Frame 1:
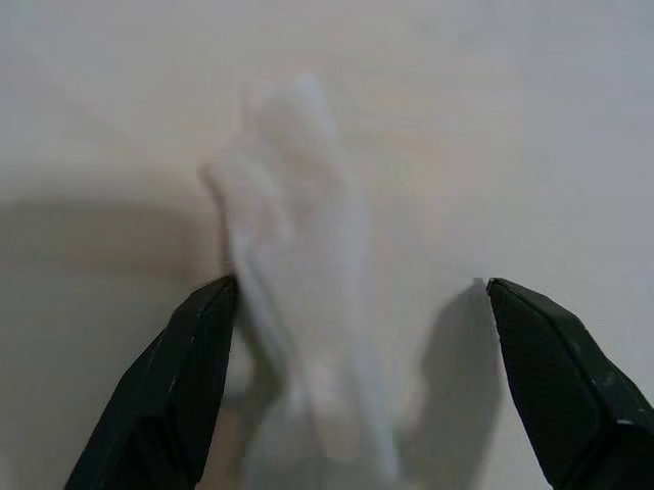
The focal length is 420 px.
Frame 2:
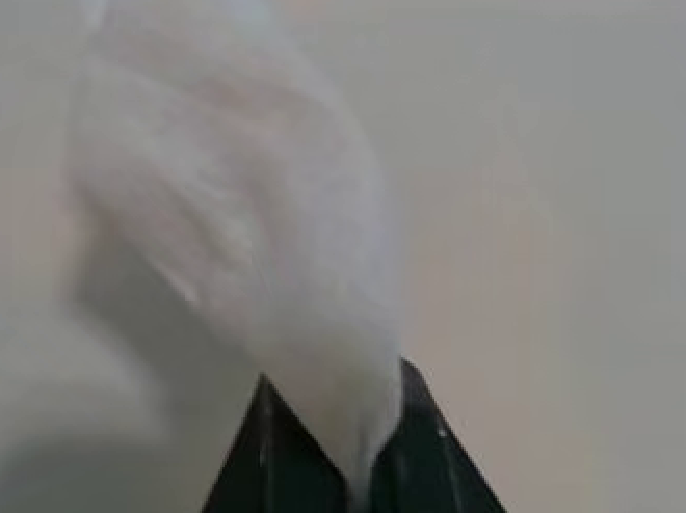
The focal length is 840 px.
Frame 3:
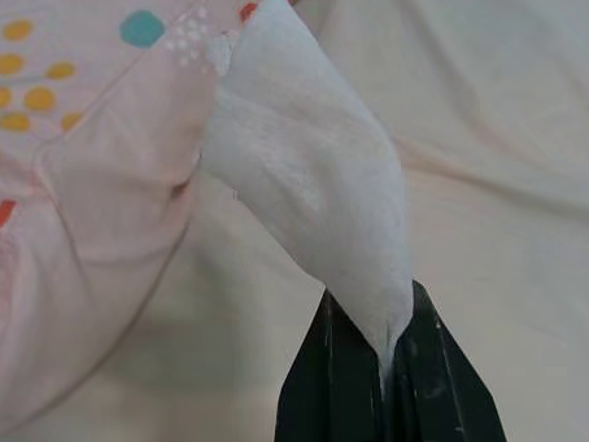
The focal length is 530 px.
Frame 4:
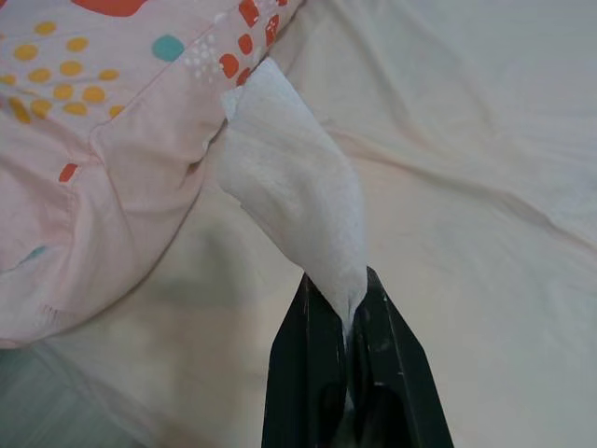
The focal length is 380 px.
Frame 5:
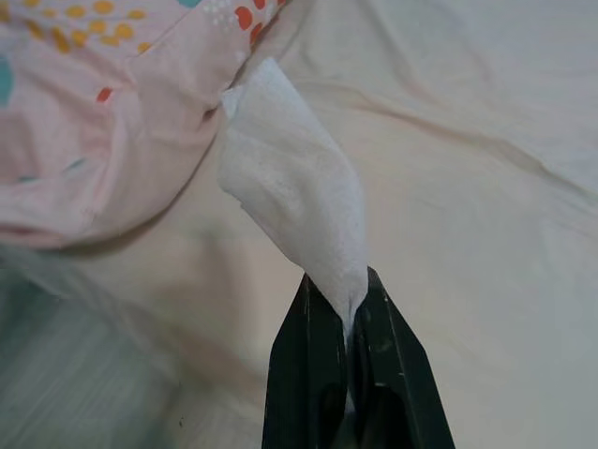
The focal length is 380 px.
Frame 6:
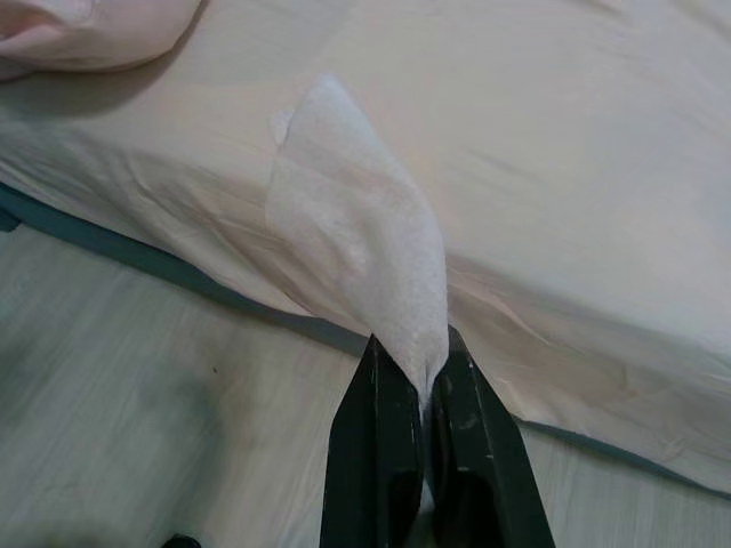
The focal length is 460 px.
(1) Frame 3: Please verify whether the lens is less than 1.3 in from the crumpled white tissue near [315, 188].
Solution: no
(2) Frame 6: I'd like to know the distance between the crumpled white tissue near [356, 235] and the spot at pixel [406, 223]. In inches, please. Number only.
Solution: 0.4
